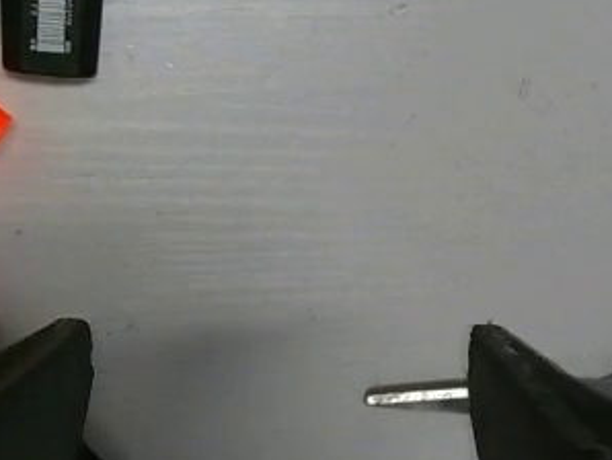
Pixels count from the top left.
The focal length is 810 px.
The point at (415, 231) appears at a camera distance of 256 mm.
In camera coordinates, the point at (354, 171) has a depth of 247 mm.
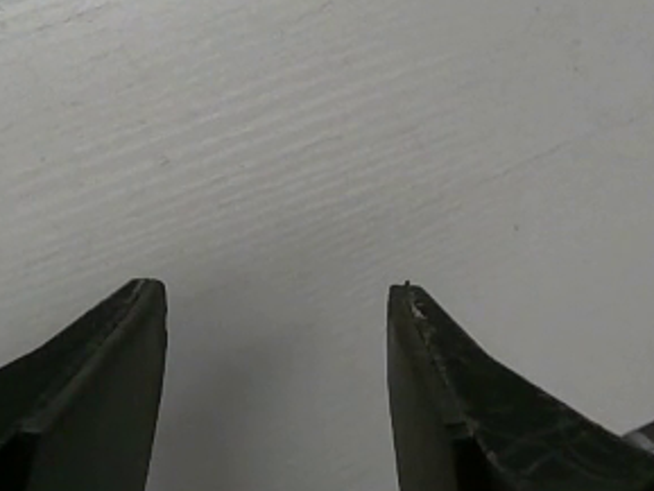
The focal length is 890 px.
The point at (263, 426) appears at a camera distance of 253 mm.
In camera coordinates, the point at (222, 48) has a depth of 231 mm.
